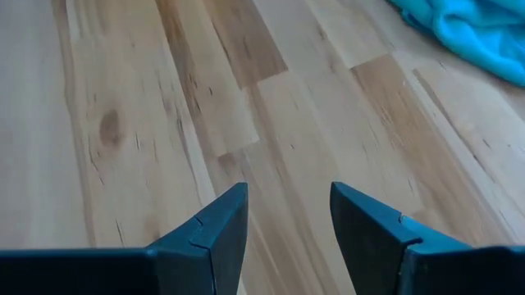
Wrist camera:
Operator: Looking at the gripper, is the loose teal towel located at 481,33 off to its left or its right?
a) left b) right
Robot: b) right
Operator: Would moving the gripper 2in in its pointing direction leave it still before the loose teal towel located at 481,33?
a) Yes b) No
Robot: a) Yes
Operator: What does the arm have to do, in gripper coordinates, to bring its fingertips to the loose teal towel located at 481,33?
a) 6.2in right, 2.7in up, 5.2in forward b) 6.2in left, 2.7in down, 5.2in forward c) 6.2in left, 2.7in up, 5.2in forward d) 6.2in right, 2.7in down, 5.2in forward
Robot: a) 6.2in right, 2.7in up, 5.2in forward
